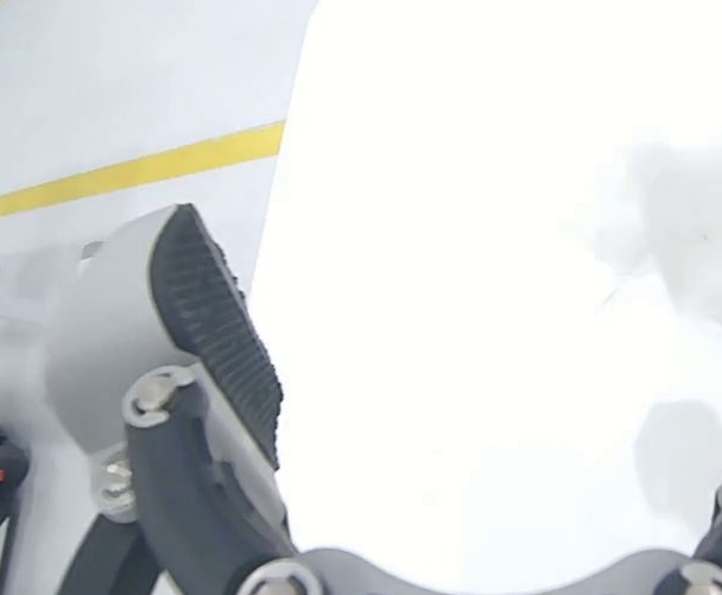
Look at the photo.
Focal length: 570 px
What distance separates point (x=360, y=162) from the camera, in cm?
43.1 centimeters
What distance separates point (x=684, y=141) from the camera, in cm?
27.4 centimeters
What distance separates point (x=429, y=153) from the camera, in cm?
39.0 centimeters
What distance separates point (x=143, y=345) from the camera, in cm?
10.4 centimeters
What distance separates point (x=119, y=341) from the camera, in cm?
10.5 centimeters
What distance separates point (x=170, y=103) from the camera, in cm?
184.0 centimeters
